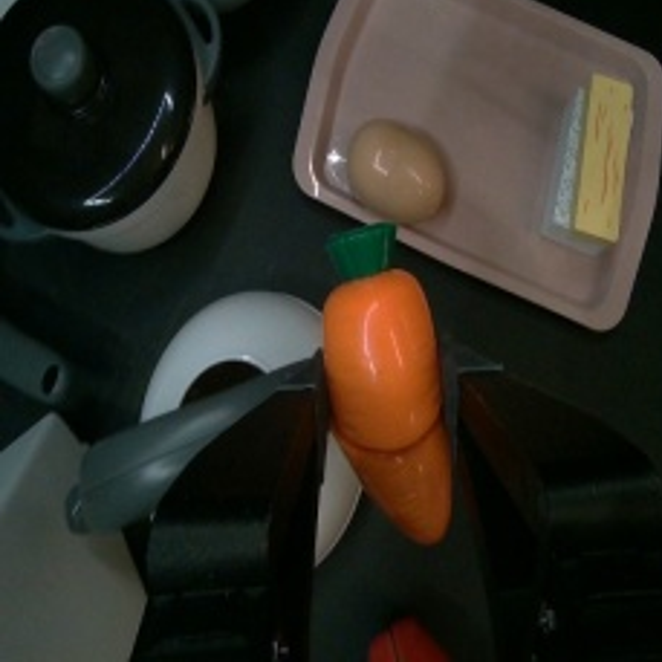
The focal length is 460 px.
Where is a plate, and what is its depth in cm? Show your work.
Location: (489, 99)
Opposite edges: (316, 57), (655, 206)
Size in pixels = √((655 - 316)² + (206 - 57)²) = 370 px
Physical size ≈ 23.3 cm
Depth = focal length · physical size / size in pixels = 460 · 23.3 / 370 = 29.0 cm
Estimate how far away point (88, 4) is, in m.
0.221
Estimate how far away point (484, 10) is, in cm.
31.9
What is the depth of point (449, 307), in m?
0.292
